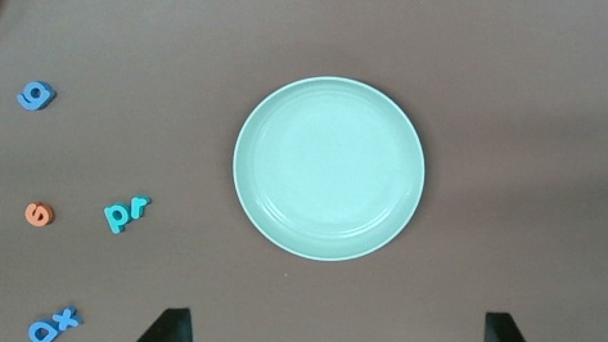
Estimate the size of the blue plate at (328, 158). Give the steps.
True span ≈ 19.6 cm
Opposite edges: (234, 169), (423, 169)
Span in the image = 423 - 234 = 189 px
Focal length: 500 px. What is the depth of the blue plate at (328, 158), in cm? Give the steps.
Depth = focal length * true span / span in the image = 500 * 19.6 / 189 = 51.9 cm
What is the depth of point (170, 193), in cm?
54.8
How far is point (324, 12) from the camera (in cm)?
50.4
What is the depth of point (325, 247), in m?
0.545
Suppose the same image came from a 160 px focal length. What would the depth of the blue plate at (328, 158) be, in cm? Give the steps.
Depth = focal length * true span / span in the image = 160 * 19.6 / 189 = 16.6 cm
